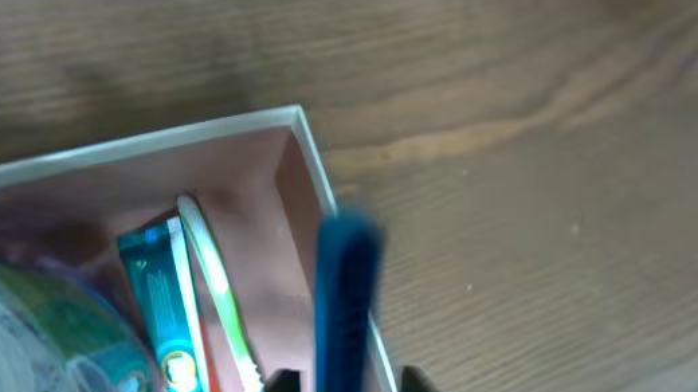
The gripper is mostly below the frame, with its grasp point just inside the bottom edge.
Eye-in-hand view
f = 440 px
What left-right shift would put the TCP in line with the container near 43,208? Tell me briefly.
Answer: 0.111 m left or so.
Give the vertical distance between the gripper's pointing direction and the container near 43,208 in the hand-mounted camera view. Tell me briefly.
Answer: Around 0.009 m up, I think.
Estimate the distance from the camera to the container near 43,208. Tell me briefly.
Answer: It's roughly 0.165 m from the lens.
